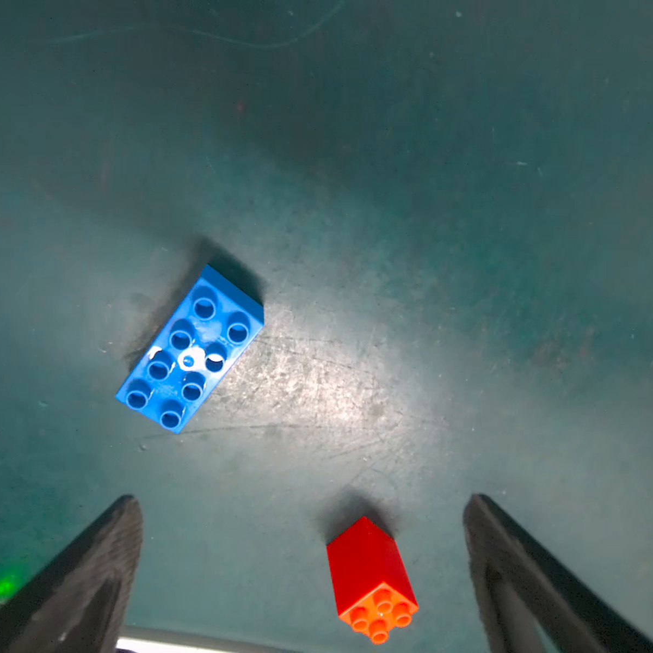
left or right: gripper position relative to the loose blue brick at pixel [191, 346] in the image? Right.
Relative to the small red brick at pixel [373, 578], which way is the loose blue brick at pixel [191, 346] in the photo: right or left? Left.
With this view, which vertical direction should the gripper go to line up with the loose blue brick at pixel [191, 346]? Up.
down or up in the image to bring the gripper closer to the small red brick at pixel [373, 578]? Down.
